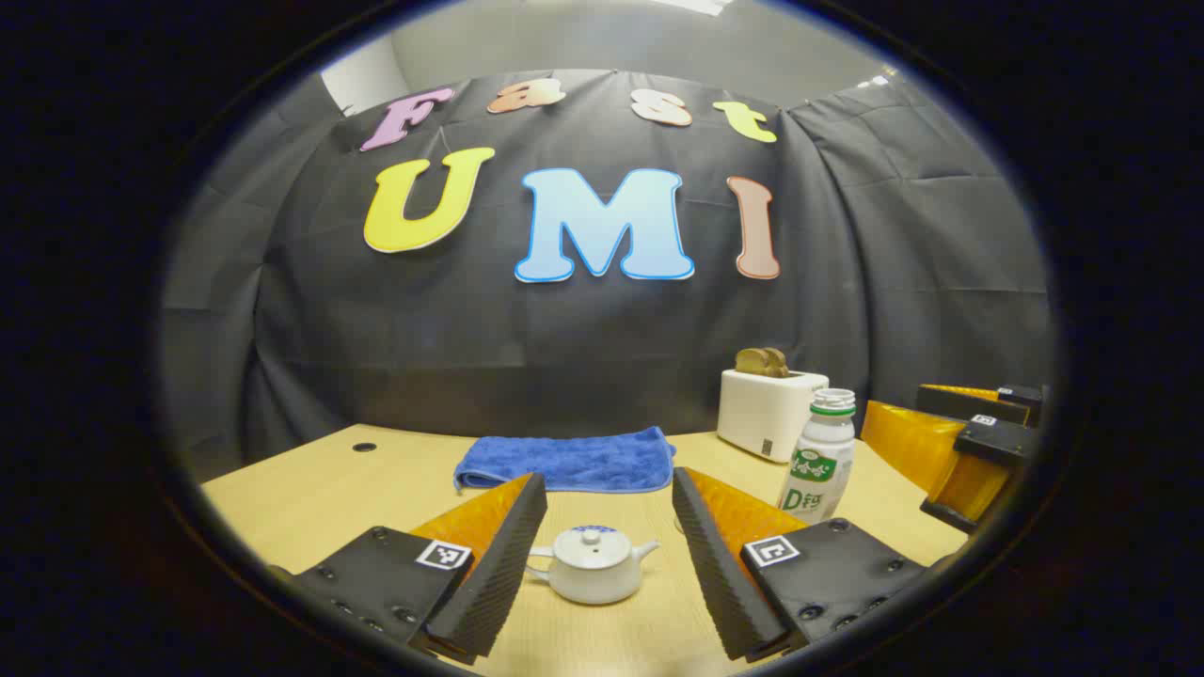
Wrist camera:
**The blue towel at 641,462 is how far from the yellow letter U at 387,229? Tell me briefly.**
Close to 78.3 cm.

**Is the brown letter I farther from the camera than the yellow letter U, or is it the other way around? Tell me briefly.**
The brown letter I is the farther one.

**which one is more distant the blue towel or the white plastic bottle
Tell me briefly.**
The more distant is the blue towel.

